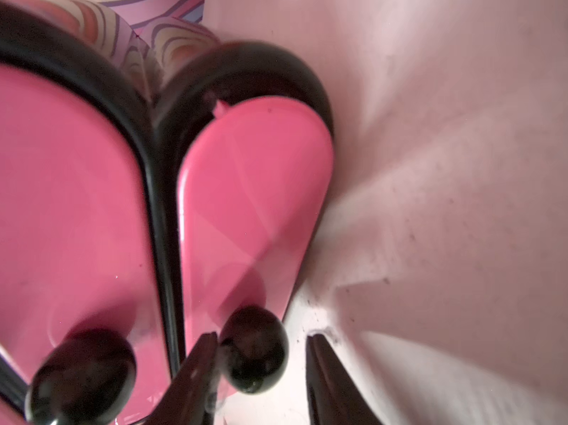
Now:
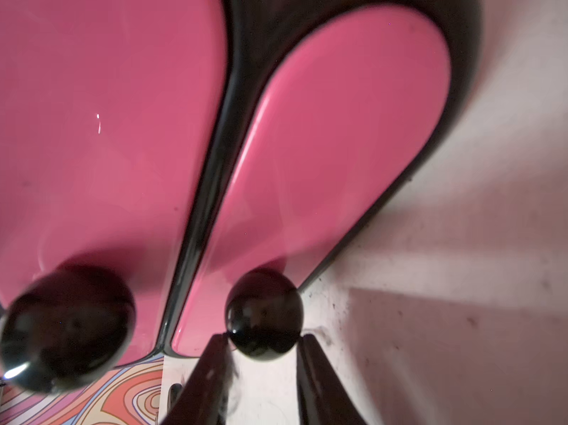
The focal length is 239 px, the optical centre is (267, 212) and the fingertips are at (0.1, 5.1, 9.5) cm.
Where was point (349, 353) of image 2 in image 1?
[353, 344]
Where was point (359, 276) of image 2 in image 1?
[333, 280]
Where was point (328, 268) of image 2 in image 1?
[303, 284]
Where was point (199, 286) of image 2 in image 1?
[189, 326]
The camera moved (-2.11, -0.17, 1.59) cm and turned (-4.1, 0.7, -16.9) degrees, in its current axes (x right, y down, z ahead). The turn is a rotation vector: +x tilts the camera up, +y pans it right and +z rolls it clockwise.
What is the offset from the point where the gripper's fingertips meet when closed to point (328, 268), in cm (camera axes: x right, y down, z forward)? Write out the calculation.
In image 1: (303, 284)
Lens distortion: small
Corrected for the turn = (303, 284) rotated by (4.1, -0.7, 16.9) degrees = (280, 273)
Shift in x = 280 - 328 = -48 px
Pixels from centre = 280 - 267 = 13 px
Depth = (focal length * move right - pixels from centre * move ahead) / shift = (239 * (-2.11) - 13 * 1.59) / (-48) = (-504.29 - 20.67) / (-48) = -524.96 / (-48) = 10.9 cm
Right of the camera ~ 2.8 cm
Down from the camera ~ 2.4 cm
Offset = (right, down, depth) - fingertips = (2.8, 2.4, 10.9) - (0.1, 5.1, 9.5) = (2.7, -2.7, 1.4) cm
Would the fingertips close on that exact spot? no
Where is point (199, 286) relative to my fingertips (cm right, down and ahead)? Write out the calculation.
In image 1: (189, 326)
Lens distortion: small
Corrected for the turn = (189, 326) rotated by (4.1, -0.7, 16.9) degrees = (161, 279)
Shift in x = 161 - 199 = -38 px
Pixels from centre = 161 - 267 = -106 px
Depth = (focal length * move right - pixels from centre * move ahead) / shift = (239 * (-2.11) - (-106) * 1.59) / (-38) = (-504.29 - (-168.54)) / (-38) = -335.75 / (-38) = 8.8 cm
Right of the camera = (x - centre x) * depth / focal length = (199 - 267) * 8.8 / 239 = -2.5 cm
Down from the camera = (y - centre y) * depth / focal length = (286 - 212) * 8.8 / 239 = 2.7 cm
Offset = (right, down, depth) - fingertips = (-2.5, 2.7, 8.8) - (0.1, 5.1, 9.5) = (-2.6, -2.4, -0.7) cm
Would the fingertips close on that exact spot? no
